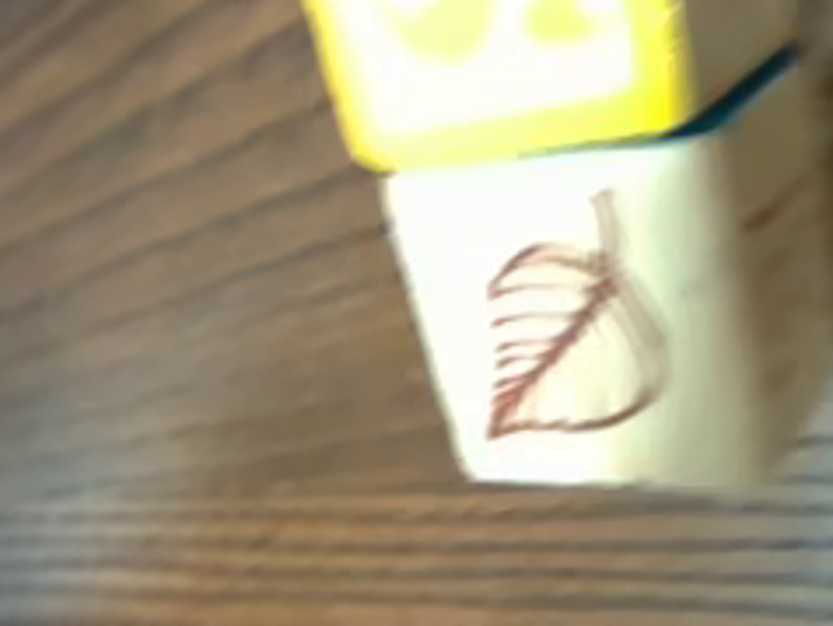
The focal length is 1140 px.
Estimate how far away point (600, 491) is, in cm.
14.6
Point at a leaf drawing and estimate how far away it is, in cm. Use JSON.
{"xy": [579, 330], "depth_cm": 9.5}
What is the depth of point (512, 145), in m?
0.088
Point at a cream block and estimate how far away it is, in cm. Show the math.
Location: (624, 264)
Edge pixels: (596, 147), (699, 489)
Apparent size = √((699 − 596)² + (489 − 147)²) = 357 px
True size ≈ 3.0 cm
Distance = focal length × true size ÷ apparent size = 1140 × 3.0 ÷ 357 = 9.6 cm
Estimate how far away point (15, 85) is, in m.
0.153
